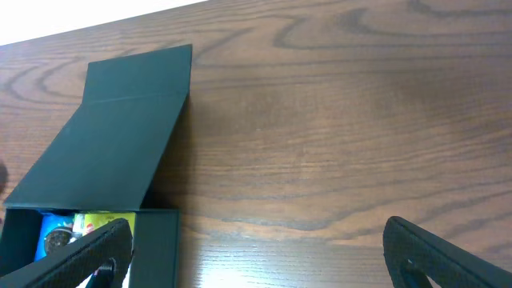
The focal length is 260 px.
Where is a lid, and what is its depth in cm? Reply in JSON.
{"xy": [91, 172], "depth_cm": 31.5}
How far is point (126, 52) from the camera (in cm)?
42.8
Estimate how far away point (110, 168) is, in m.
0.311
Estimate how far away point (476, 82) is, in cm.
27.4
